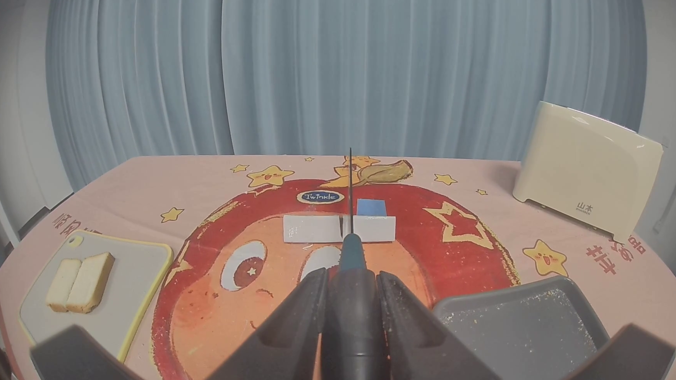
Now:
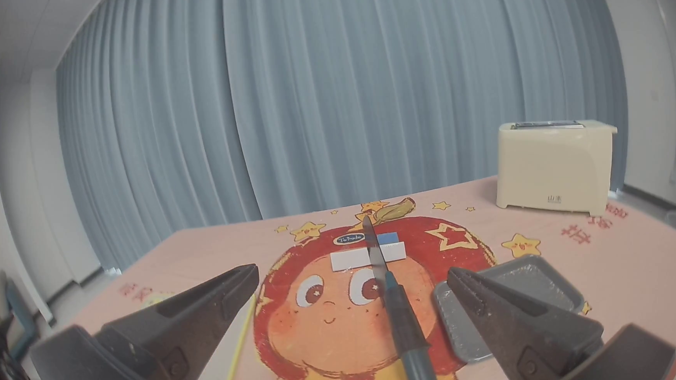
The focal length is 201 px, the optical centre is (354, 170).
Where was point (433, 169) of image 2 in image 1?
[431, 138]
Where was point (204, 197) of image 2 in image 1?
[177, 125]
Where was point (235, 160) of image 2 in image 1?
[214, 87]
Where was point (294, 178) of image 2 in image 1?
[277, 117]
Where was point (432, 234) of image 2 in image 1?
[432, 214]
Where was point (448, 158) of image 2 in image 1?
[451, 132]
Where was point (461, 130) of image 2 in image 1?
[472, 105]
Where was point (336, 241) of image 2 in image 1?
[301, 197]
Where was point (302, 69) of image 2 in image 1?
out of view
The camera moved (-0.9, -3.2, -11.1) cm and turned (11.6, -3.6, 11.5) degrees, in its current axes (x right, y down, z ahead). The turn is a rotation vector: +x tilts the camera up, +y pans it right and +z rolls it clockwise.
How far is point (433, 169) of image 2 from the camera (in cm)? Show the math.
In image 1: (431, 138)
Lens distortion: small
Without the rotation = (431, 138) rotated by (-11.6, 3.6, -11.5) degrees = (440, 162)
Shift in x = 440 − 433 = 7 px, too small to triangulate
Estimated depth ≈ 101.5 cm
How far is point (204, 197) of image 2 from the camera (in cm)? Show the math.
In image 1: (177, 125)
Lens distortion: too large to triangulate
Estimated depth ≈ 105.7 cm
